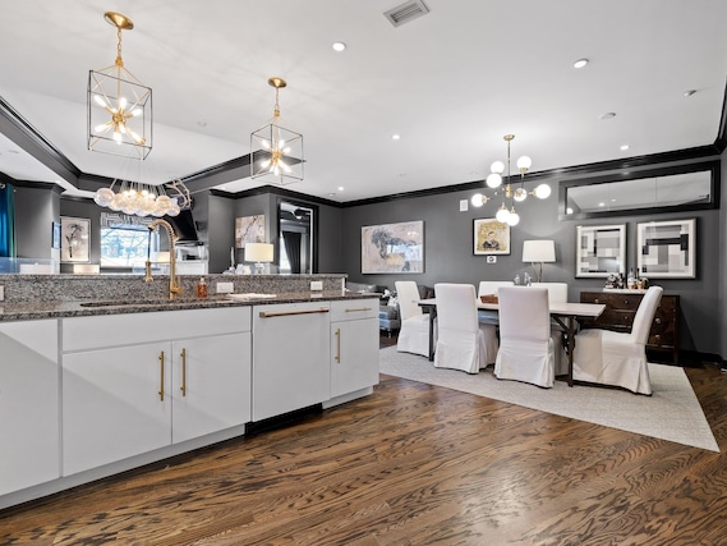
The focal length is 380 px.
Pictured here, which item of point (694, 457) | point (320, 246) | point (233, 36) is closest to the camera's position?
point (694, 457)

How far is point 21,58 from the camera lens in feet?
9.45

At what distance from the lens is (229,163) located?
6.01 meters

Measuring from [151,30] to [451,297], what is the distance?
3.37m

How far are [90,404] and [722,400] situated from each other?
4.52 meters

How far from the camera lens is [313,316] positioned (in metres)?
2.82

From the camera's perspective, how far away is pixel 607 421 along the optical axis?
2697mm

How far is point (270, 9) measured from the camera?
7.54 ft

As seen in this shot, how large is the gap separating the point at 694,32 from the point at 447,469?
3.14 m

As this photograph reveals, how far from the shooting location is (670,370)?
4091 millimetres

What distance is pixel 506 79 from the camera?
2.99 m

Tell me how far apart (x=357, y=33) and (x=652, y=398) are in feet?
12.3

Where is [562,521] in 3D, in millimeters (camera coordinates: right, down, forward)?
(883, 1096, 1634)

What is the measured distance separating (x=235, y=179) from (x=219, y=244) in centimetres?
176

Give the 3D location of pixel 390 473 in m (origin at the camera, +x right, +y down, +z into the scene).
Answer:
(0.15, 1.08, 2.04)

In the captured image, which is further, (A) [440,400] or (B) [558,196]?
(B) [558,196]

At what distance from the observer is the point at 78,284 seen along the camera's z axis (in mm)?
2324

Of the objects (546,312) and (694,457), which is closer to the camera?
(694,457)

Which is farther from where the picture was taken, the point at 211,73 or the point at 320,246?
the point at 320,246

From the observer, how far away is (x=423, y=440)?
243 cm

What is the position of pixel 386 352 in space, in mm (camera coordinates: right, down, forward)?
(317, 1063, 5069)

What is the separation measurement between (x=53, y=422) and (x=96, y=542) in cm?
58

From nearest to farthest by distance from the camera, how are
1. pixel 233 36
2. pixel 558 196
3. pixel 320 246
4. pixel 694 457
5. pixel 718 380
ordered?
pixel 694 457, pixel 233 36, pixel 718 380, pixel 558 196, pixel 320 246
